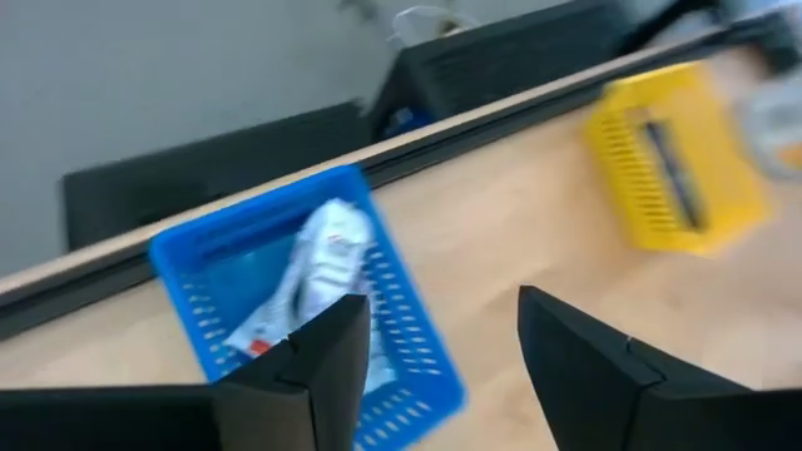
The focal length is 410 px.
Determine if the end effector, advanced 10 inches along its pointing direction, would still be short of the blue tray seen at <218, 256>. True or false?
false
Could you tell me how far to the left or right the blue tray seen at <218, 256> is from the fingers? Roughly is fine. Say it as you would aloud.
left five inches
